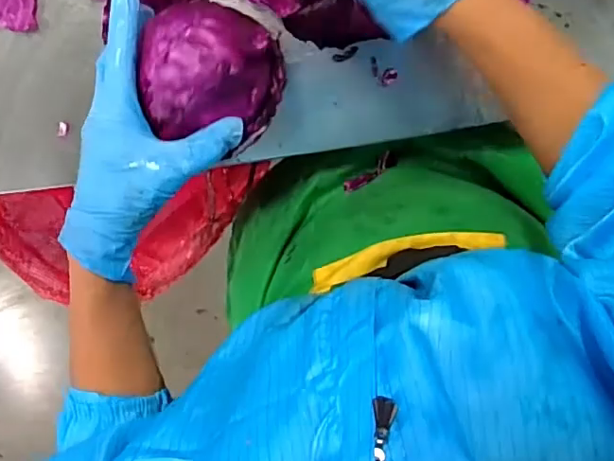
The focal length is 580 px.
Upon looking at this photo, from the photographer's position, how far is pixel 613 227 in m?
0.29

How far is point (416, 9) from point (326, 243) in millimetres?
206

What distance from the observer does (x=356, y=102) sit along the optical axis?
464 mm

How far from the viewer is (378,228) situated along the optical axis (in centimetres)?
43.6

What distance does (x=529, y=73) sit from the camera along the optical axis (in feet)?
0.99

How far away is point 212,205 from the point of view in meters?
0.65

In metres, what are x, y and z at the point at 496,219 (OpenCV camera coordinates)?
(0.147, -0.003, 0.435)

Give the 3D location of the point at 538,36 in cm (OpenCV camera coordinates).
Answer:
(13.4, -9.9, 29.6)

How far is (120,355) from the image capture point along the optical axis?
0.38 m

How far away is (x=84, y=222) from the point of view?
0.34m

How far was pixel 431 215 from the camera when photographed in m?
0.43

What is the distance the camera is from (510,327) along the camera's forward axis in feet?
0.82

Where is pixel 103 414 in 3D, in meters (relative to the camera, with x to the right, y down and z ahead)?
(-0.131, 0.132, 0.372)
